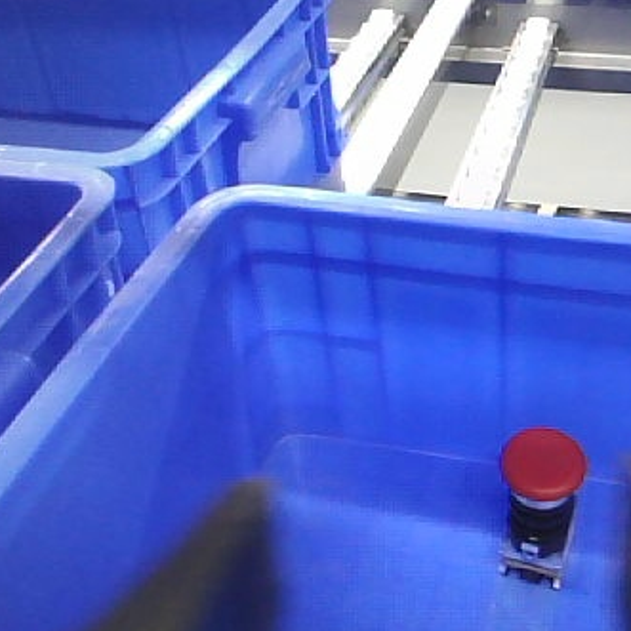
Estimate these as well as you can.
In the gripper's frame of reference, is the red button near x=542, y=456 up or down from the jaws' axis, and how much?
It's 152 mm down.
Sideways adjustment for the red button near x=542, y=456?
Maybe 46 mm to the right.
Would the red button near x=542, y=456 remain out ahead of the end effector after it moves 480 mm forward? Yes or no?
no
